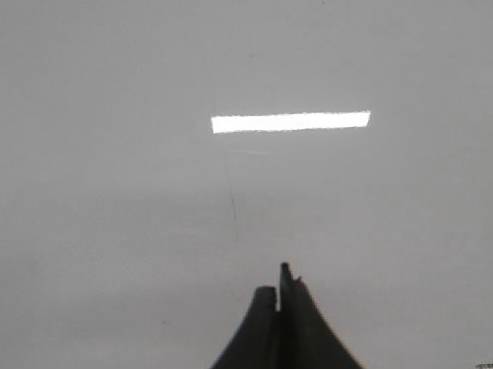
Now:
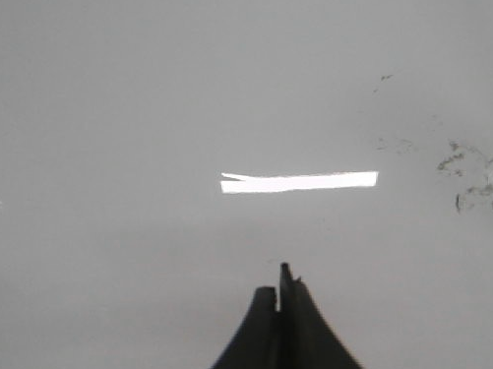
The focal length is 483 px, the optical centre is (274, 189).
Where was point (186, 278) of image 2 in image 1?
[145, 78]
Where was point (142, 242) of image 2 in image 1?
[85, 28]
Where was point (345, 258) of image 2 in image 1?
[350, 54]
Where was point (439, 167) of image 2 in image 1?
out of view
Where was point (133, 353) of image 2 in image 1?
[80, 171]
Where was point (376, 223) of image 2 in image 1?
[391, 9]
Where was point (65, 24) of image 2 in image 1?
out of view
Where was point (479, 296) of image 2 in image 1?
out of view
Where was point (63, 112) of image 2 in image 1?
out of view
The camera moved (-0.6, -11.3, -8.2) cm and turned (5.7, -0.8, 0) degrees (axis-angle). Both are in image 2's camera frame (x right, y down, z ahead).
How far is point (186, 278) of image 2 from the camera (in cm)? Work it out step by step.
In image 1: (145, 78)
Lens distortion: small
Without the rotation = (145, 78) rotated by (-5.7, 0.8, 0) degrees = (154, 128)
Shift in y = 128 - 278 = -150 px
Pixels from centre = 128 - 189 = -61 px
Depth = (focal length × move down - pixels from centre × move ahead) / shift = (483 × (-11.3) - (-61) × (-8.2)) / (-150) = (-5457.9 - 500.2) / (-150) = -5958.1 / (-150) = 39.7 cm
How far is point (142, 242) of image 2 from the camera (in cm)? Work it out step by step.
In image 1: (85, 28)
Lens distortion: small
Without the rotation = (85, 28) rotated by (-5.7, 0.8, 0) degrees = (98, 81)
Shift in y = 81 - 242 = -161 px
Pixels from centre = 81 - 189 = -108 px
Depth = (focal length × move down - pixels from centre × move ahead) / shift = (483 × (-11.3) - (-108) × (-8.2)) / (-161) = (-5457.9 - 885.6) / (-161) = -6343.5 / (-161) = 39.4 cm
